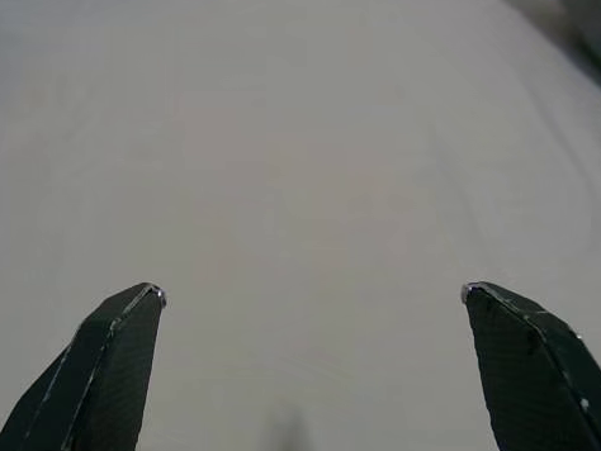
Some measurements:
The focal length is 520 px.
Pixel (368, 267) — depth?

29.8 centimetres

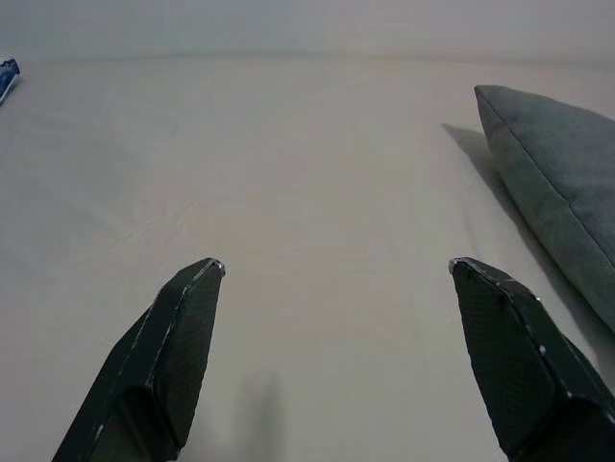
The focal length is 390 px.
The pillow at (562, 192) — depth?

42.6 centimetres

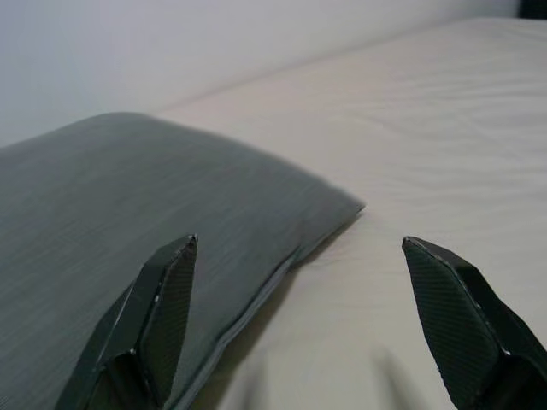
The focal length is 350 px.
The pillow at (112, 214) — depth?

21.9 centimetres

